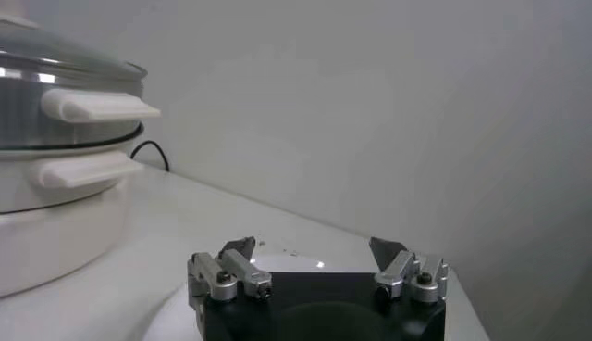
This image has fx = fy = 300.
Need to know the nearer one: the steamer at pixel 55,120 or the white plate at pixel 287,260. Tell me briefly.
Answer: The steamer is in front.
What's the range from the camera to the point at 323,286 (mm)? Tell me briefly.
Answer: Its depth is about 155 mm.
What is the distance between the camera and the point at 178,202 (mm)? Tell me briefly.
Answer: Roughly 548 mm from the viewpoint.
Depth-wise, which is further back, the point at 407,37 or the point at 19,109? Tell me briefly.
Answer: the point at 407,37
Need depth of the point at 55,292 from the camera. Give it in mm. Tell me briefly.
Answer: It's roughly 303 mm from the lens.
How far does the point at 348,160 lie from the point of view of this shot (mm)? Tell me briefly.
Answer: Depth: 584 mm.
